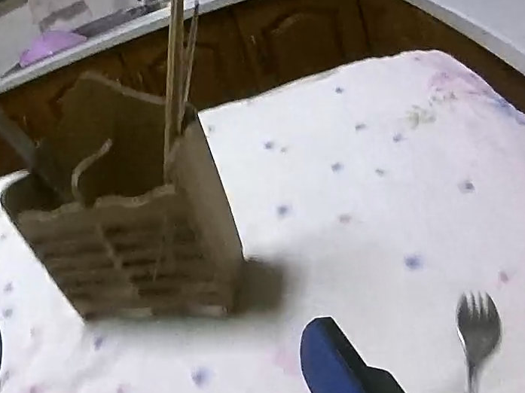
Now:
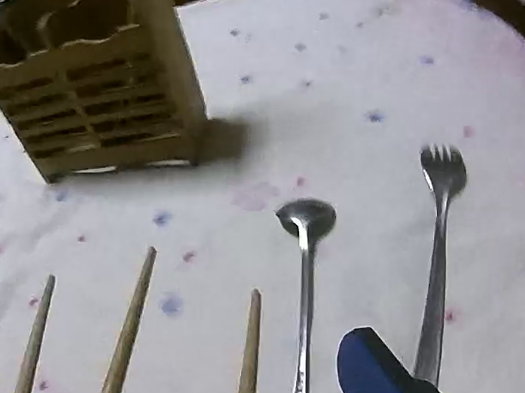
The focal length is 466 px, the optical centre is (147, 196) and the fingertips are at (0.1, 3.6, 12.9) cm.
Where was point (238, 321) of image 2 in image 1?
out of view
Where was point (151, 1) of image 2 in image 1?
[186, 160]
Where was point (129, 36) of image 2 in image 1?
[166, 202]
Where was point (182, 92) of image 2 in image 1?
[220, 244]
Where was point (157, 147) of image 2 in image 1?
[195, 297]
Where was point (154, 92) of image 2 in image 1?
[192, 252]
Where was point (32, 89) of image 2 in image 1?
[67, 239]
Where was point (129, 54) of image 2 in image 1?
[166, 215]
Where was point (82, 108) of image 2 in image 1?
[119, 261]
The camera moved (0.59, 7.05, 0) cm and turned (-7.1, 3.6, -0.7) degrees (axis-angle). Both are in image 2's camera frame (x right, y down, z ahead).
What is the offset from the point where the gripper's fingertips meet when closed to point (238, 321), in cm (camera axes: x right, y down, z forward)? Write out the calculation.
Match in image 1: out of view, so can't triangulate
Estimated depth ≈ 23.0 cm
Right of the camera ≈ 4.7 cm
Down from the camera ≈ 6.4 cm
From the fingertips = (right, down, depth) - fingertips = (4.7, 6.4, 23.0) - (0.1, 3.6, 12.9) = (4.6, 2.8, 10.1) cm
Between the fingers? no
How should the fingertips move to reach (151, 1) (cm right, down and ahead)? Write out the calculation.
Match in image 1: (186, 160)
Lens distortion: too large to triangulate
Estimated depth ≈ 29.2 cm
Right of the camera ≈ 0.3 cm
Down from the camera ≈ -13.1 cm
From the fingertips = (right, down, depth) - fingertips = (0.3, -13.1, 29.2) - (0.1, 3.6, 12.9) = (0.2, -16.7, 16.3) cm
Between the fingers? no
